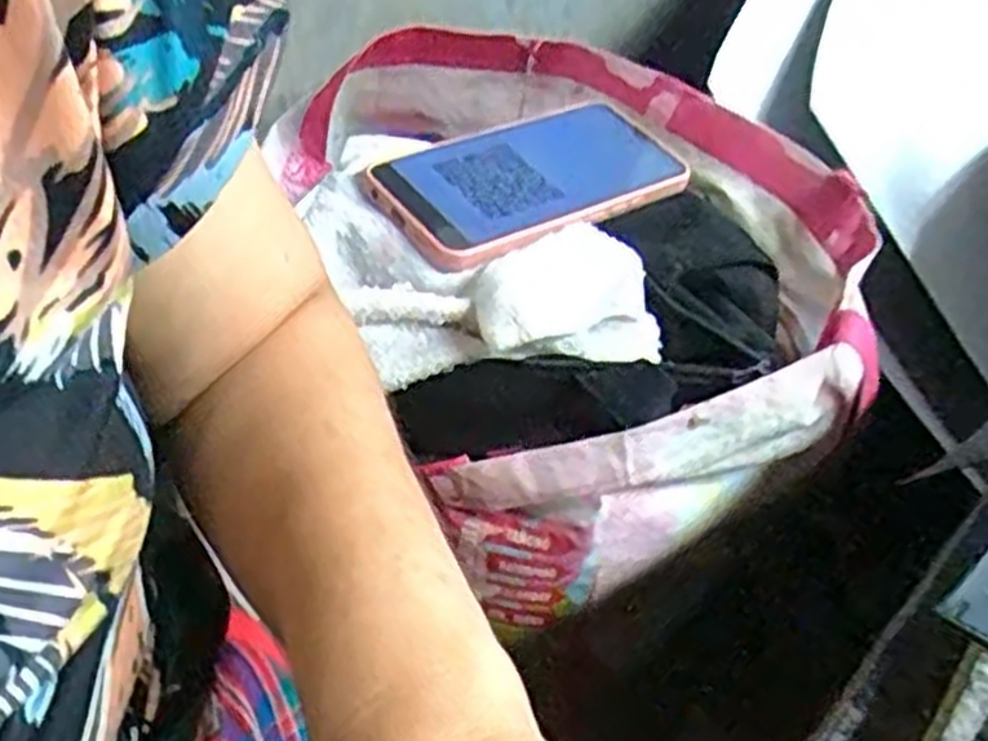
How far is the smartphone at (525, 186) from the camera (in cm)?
47.8
